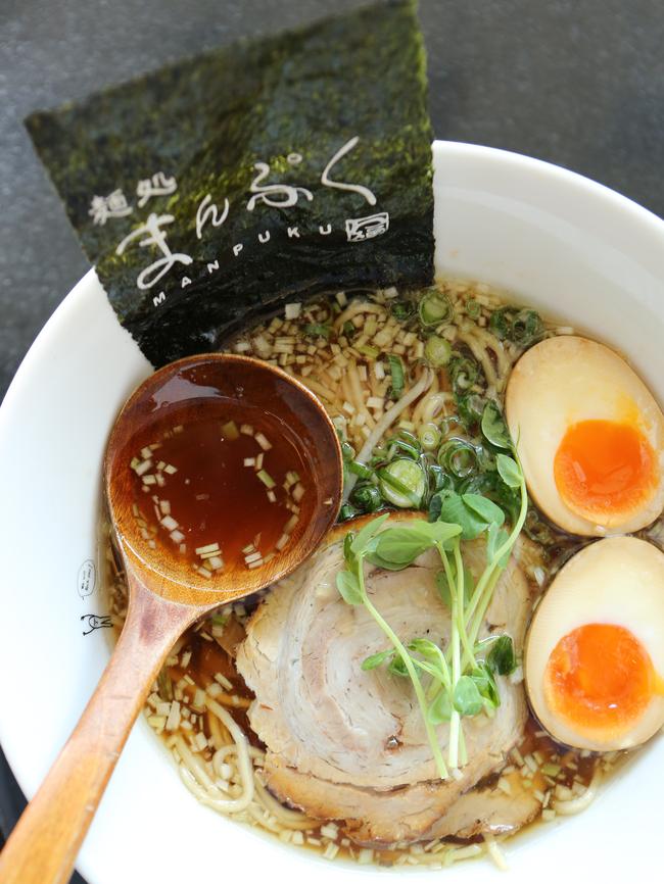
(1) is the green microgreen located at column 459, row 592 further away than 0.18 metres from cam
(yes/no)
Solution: yes
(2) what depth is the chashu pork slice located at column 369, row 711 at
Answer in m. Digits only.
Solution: 0.385
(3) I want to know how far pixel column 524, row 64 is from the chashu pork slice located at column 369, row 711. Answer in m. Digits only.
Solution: 0.201
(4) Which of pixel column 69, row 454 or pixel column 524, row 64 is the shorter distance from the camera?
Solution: pixel column 69, row 454
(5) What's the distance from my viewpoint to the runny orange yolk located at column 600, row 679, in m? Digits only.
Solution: 0.379
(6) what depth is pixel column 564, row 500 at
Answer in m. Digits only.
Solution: 0.383
